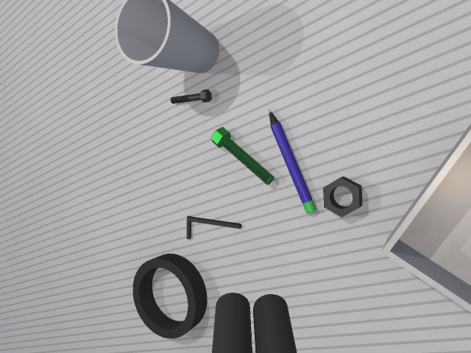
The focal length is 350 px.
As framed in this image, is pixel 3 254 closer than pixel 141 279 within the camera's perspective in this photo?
No

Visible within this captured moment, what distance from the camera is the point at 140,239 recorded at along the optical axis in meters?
0.472

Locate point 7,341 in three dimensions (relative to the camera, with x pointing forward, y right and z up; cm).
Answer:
(64.8, -41.8, -30.3)

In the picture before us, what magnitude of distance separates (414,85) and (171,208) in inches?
11.71

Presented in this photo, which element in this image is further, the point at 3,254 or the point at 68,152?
the point at 3,254

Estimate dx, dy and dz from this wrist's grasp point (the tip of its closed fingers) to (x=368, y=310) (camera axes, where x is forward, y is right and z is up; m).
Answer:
(0.194, 0.120, -0.075)

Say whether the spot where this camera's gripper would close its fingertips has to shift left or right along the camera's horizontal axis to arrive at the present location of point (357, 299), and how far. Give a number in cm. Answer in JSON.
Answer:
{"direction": "right", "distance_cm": 11.1}

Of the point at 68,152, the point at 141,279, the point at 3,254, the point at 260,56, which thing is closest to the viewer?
the point at 260,56

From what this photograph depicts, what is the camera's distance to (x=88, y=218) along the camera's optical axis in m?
0.519

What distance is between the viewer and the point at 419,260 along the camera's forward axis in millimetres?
287

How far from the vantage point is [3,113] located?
60.6 cm

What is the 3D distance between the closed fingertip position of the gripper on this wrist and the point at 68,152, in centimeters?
47.4

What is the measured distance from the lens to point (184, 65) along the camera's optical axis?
36.0 cm

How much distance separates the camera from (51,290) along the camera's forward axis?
0.574 metres

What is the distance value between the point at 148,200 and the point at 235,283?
0.155 m

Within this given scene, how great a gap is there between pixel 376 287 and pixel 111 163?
36.2 centimetres

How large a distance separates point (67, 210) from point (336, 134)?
0.417 metres

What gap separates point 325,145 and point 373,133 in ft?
0.148

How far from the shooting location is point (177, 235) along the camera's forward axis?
0.441 meters

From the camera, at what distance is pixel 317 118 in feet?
1.137

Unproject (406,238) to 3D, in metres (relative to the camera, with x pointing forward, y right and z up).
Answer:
(0.313, 0.151, -0.055)

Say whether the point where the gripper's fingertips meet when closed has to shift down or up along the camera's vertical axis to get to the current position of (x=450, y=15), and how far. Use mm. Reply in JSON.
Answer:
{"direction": "up", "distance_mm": 185}

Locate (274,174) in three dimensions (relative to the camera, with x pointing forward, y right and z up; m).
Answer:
(0.373, 0.041, 0.002)

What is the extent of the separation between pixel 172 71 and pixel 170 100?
35 mm

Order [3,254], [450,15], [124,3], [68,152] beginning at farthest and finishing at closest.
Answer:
[3,254] → [68,152] → [124,3] → [450,15]

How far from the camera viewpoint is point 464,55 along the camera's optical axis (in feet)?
0.938
